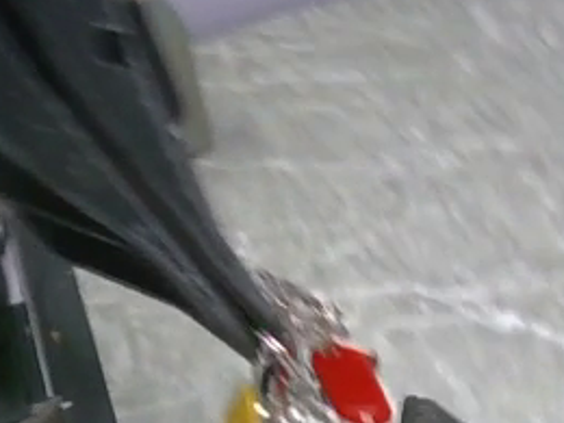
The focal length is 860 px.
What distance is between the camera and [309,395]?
0.680 ft

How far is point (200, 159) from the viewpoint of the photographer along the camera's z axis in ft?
2.281

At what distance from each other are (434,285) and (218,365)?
15.7 cm

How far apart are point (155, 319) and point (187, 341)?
3.2 cm

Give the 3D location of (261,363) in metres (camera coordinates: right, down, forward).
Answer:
(-0.005, 0.037, 0.208)

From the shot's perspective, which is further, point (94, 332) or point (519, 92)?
point (519, 92)

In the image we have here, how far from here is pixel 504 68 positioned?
2.398 feet

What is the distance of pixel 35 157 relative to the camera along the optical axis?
19.3cm

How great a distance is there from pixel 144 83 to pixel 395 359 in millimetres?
381

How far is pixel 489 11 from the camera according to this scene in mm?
785

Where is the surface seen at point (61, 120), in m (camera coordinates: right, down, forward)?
(-0.050, -0.020, 0.195)

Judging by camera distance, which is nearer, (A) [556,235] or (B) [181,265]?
(B) [181,265]

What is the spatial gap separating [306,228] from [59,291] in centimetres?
18.7

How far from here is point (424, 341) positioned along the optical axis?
0.553m

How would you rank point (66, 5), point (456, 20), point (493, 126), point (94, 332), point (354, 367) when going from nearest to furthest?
point (66, 5) < point (354, 367) < point (94, 332) < point (493, 126) < point (456, 20)

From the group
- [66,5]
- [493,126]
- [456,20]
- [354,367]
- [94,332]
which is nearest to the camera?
[66,5]

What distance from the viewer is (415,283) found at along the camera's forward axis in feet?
1.925

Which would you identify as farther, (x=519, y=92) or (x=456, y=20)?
(x=456, y=20)

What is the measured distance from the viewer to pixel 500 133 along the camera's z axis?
0.679 m

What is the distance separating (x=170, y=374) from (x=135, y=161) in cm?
37.9

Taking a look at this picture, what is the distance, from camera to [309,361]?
0.218m

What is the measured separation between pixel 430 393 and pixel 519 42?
0.358 m

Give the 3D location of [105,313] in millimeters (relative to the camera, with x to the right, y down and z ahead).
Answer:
(-125, 72, 598)
